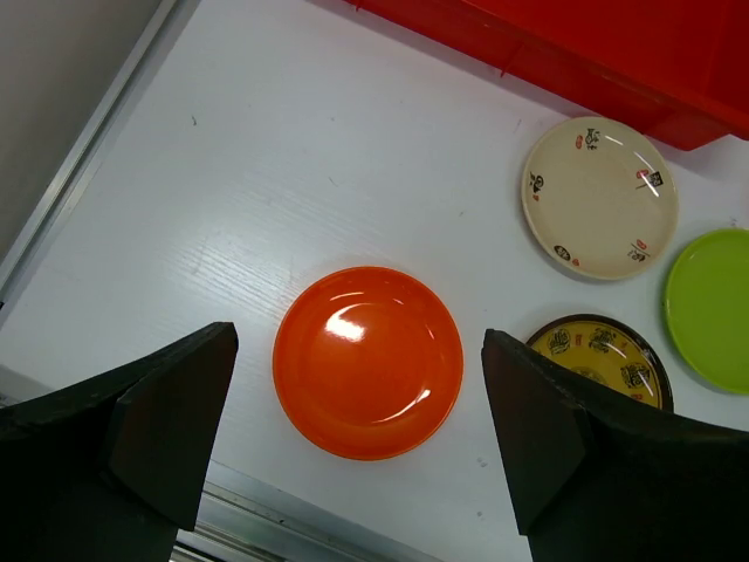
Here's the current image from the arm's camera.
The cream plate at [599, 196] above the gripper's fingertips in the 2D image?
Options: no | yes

yes

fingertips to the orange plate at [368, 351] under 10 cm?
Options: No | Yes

No

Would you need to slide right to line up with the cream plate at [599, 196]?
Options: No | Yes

Yes

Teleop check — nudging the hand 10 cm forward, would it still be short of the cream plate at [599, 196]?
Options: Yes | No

Yes

